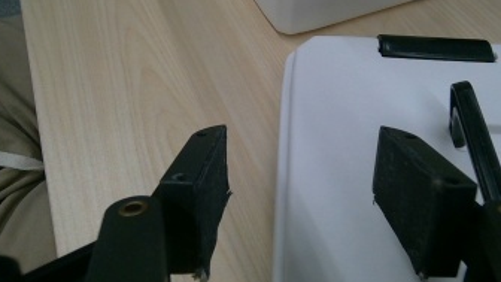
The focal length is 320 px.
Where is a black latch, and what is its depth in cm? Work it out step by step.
Pixel: (436, 48)
Edge pixels: (379, 45), (492, 51)
Apparent size = √((492 − 379)² + (51 − 45)²) = 113 px
True size ≈ 6.8 cm
Distance from the camera = focal length × true size / apparent size = 320 × 6.8 / 113 = 19.3 cm
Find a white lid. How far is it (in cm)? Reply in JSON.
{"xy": [334, 135], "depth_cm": 16.4}
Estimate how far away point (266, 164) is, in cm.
18.4
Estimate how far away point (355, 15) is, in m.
0.238
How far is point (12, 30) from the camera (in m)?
0.319
